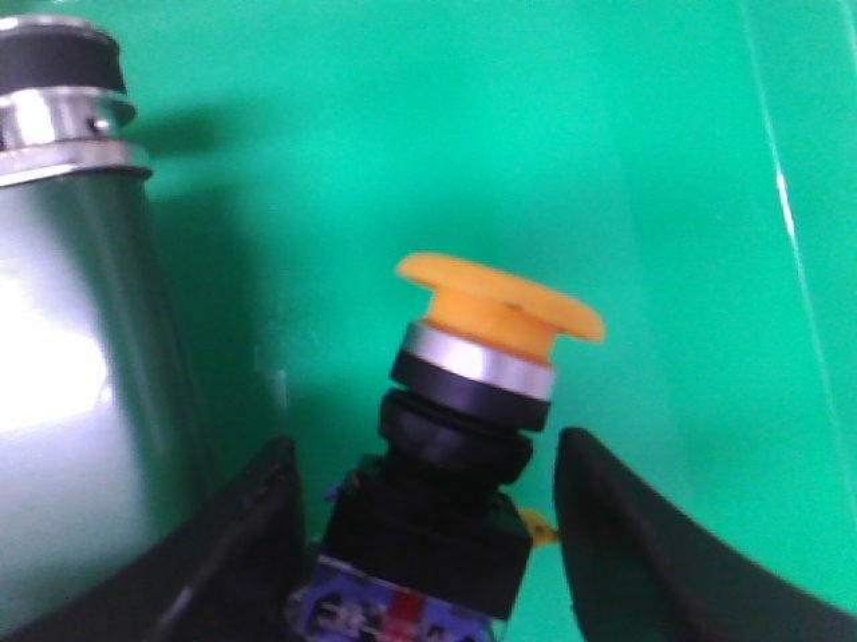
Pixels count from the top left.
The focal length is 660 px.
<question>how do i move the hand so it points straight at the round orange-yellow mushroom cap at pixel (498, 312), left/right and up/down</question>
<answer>Right 9 mm, then up 32 mm.</answer>
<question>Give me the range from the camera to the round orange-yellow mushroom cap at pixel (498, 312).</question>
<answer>About 107 mm.</answer>
